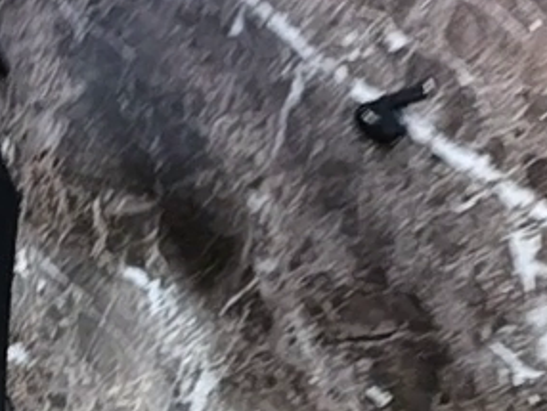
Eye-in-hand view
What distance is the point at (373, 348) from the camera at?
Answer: approximately 0.214 meters
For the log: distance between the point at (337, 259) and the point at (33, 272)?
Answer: approximately 0.138 meters
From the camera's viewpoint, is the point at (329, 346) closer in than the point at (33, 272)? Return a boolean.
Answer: true
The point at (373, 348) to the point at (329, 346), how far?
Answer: approximately 0.015 meters
